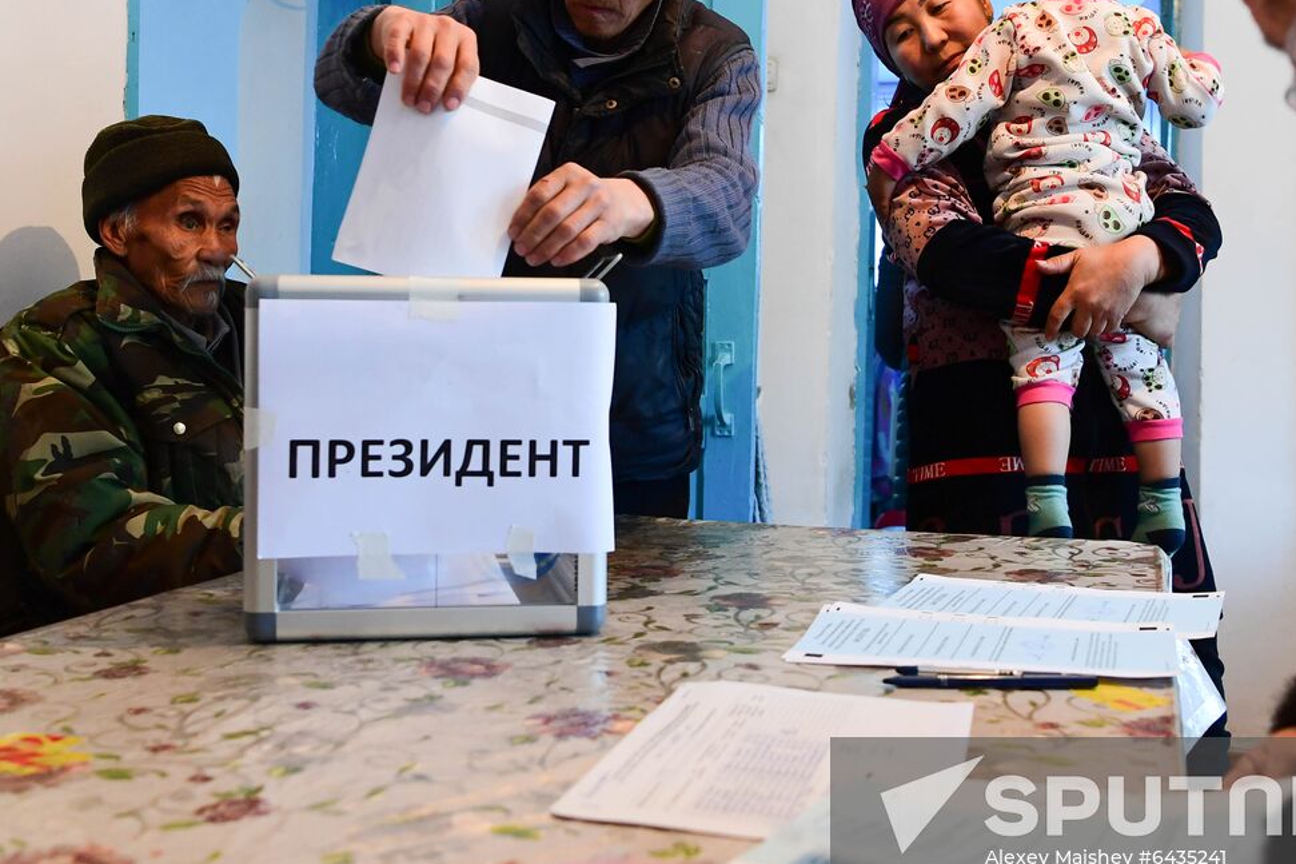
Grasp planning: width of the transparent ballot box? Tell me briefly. Probably around 0.28 meters.
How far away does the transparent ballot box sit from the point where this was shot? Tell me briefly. Roughly 1.33 meters from the viewpoint.
